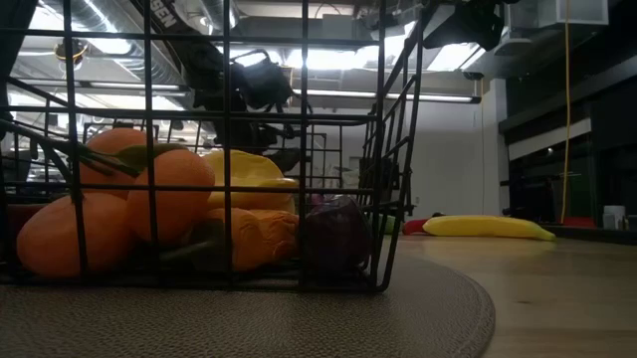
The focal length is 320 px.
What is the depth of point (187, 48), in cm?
46.1
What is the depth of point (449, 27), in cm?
37.4
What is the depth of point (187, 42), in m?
0.46
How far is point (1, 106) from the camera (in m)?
0.39
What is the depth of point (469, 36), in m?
0.37
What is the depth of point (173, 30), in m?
0.47
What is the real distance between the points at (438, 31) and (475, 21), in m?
0.04
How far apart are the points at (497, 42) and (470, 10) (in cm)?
5.6
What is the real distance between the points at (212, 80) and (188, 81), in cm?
3.8
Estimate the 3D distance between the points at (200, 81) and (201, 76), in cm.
1.1
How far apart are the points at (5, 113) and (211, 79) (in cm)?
25.4
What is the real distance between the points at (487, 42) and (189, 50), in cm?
39.5
